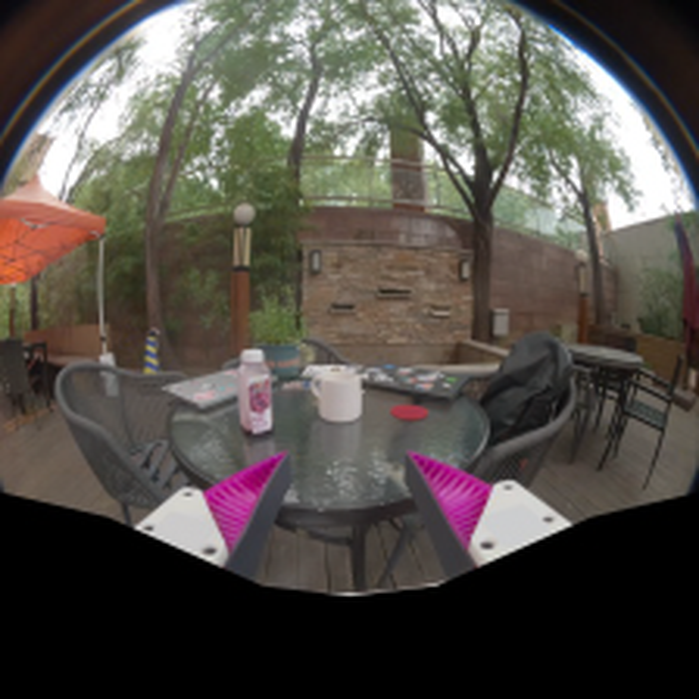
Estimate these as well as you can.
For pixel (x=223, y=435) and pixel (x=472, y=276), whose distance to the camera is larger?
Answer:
pixel (x=472, y=276)
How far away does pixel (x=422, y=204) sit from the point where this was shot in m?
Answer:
3.56 meters
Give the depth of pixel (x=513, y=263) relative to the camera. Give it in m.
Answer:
3.96 meters
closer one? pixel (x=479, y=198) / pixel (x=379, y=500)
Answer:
pixel (x=379, y=500)
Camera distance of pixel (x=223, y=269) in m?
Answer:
2.88 meters
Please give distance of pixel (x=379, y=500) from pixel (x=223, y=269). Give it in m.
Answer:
3.19 meters
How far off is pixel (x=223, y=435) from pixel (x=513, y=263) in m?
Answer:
4.92 meters
